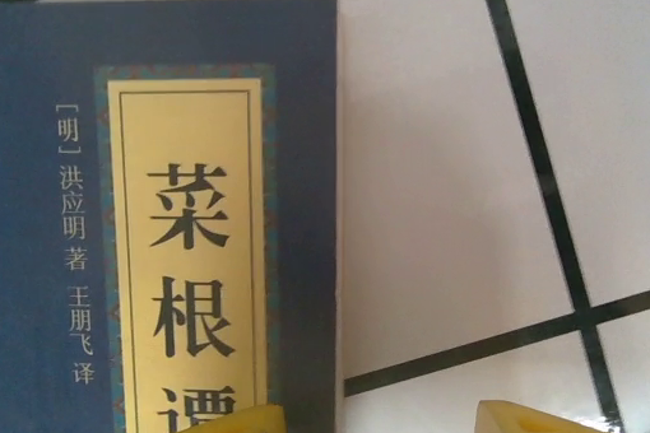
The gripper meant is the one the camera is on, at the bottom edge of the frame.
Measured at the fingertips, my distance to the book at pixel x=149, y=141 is 6.9 cm.
